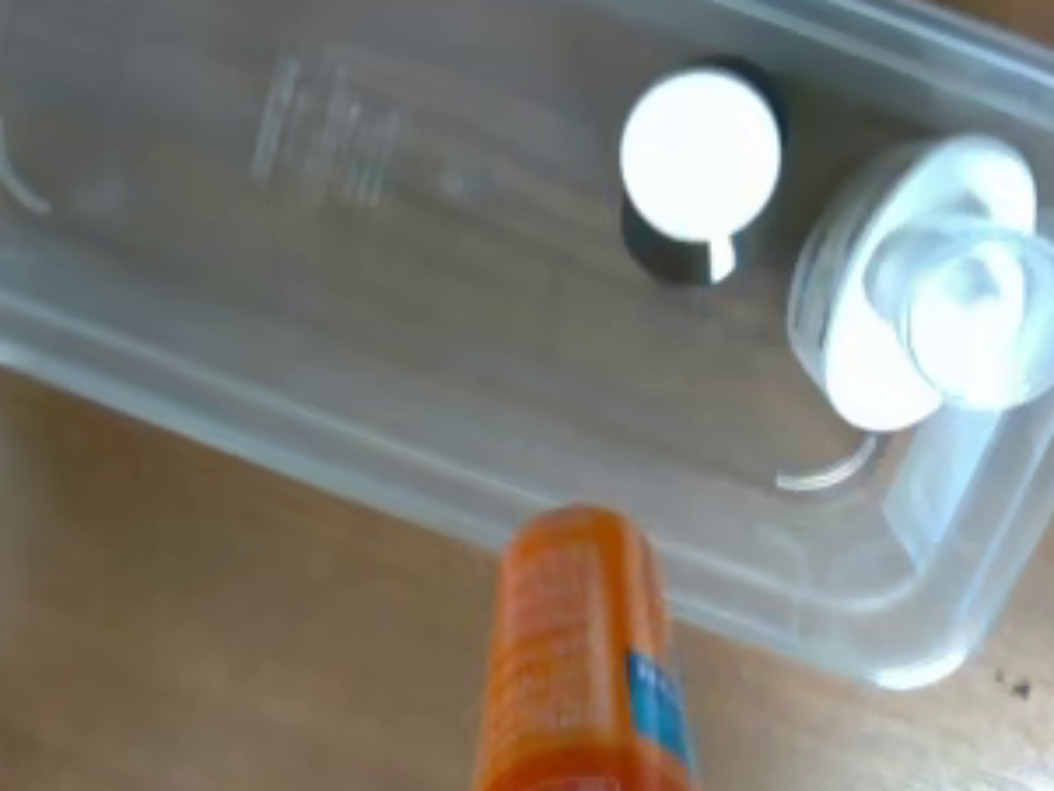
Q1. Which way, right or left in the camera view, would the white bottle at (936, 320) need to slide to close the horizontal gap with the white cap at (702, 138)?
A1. Left

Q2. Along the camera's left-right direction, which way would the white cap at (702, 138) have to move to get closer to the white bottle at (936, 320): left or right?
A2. Right

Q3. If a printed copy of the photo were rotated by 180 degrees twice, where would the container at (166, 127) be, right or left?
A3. Left

